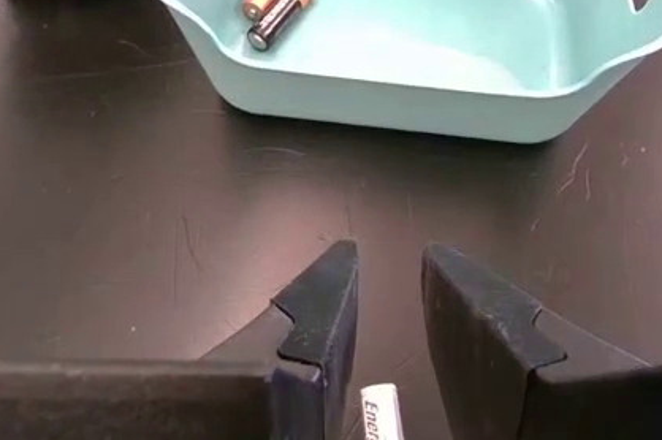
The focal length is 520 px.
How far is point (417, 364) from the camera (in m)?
0.197
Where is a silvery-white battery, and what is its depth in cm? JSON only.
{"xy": [379, 424], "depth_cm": 18.3}
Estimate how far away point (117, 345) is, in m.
0.198
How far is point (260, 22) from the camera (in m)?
0.262
